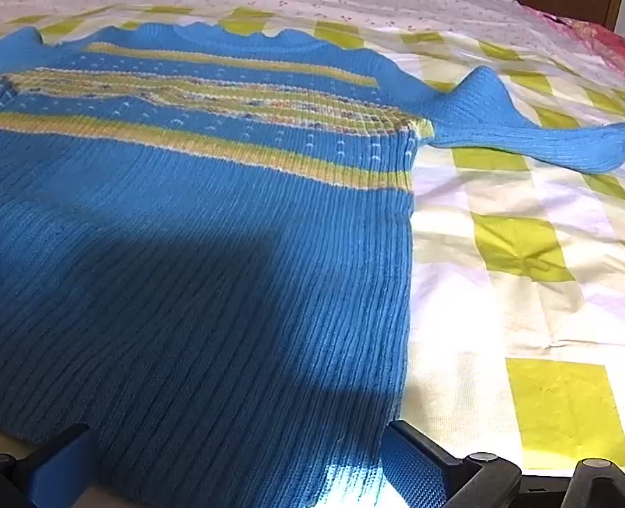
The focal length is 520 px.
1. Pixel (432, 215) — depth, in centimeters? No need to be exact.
30 cm
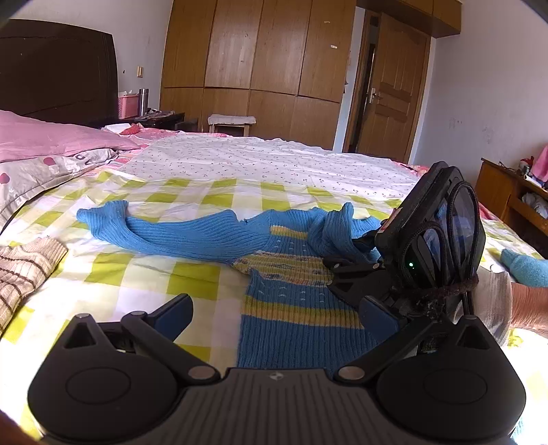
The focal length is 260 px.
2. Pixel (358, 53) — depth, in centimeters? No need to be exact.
224 cm
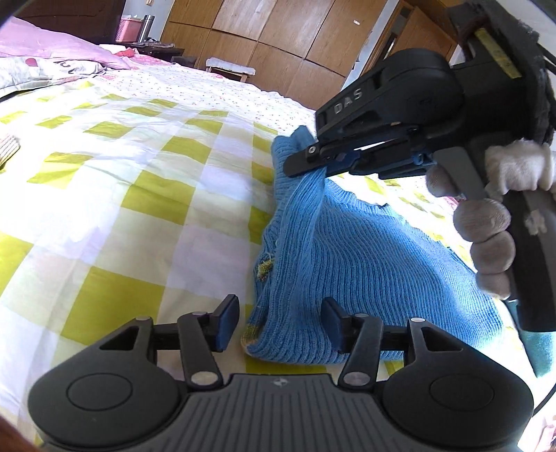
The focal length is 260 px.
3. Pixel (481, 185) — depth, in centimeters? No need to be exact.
10 cm
